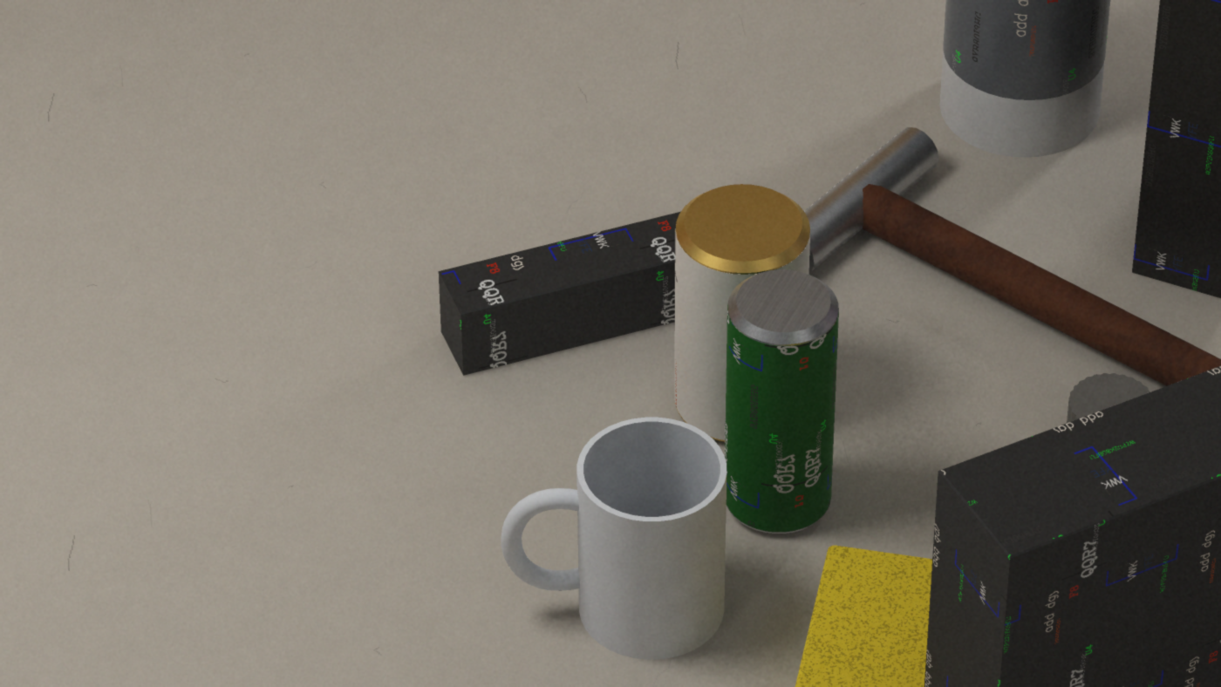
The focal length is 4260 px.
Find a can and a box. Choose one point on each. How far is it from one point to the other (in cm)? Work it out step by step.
Can: at (781, 400), depth ≈ 203.2 cm
Box: at (560, 295), depth ≈ 217.1 cm
Gap in the image plane ≈ 11.9 cm
Depth gap = 217.1 - 203.2 = 13.9 cm
Straight-line distance = sqrt(gap in the image plane^2 + depth gap^2) = sqrt(11.9^2 + 13.9^2) = 18.3 cm
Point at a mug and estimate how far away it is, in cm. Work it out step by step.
Location: (639, 538)
Edge pixels: (611, 650), (615, 424)
Span in pixels = sqrt((615 - 611)^2 + (650 - 424)^2) = 226 px
Physical span ≈ 10.9 cm
Distance = focal length * physical span / span in pixels = 4260 * 10.9 / 226 = 205.5 cm
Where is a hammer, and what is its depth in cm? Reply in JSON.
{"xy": [986, 261], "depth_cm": 221.2}
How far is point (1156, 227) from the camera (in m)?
2.21
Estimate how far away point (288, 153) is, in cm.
231.6
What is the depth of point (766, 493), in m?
2.08
